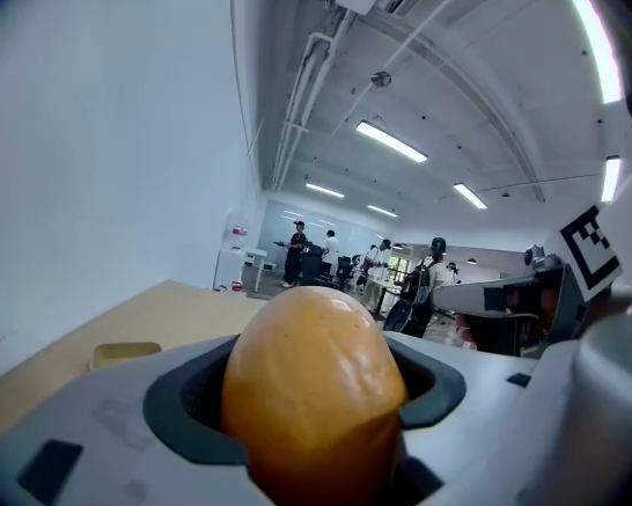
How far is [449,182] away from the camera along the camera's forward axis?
3577 millimetres

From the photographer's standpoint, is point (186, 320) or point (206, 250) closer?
point (186, 320)

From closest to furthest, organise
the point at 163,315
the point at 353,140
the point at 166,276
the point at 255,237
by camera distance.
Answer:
1. the point at 163,315
2. the point at 166,276
3. the point at 353,140
4. the point at 255,237

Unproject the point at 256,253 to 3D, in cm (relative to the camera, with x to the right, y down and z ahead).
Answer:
(-104.7, 0.2, 296.5)

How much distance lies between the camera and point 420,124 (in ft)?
7.405

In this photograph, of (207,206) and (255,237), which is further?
(255,237)

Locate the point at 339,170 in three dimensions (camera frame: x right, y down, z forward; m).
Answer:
(0.714, -2.404, 4.822)

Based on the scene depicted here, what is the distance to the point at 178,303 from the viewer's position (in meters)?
0.589

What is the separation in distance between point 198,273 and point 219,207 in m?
0.629

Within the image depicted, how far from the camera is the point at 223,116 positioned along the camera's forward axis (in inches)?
34.05

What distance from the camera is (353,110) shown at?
2420mm

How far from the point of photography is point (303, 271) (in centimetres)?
232.8

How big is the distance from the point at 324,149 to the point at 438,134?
2.524 metres

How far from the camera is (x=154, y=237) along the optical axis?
0.581 meters

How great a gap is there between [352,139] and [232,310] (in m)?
3.835

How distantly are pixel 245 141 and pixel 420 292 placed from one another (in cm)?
237.5

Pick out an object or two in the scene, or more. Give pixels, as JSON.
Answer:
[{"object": "roll", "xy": [311, 400]}]

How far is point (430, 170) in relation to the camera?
11.408 ft
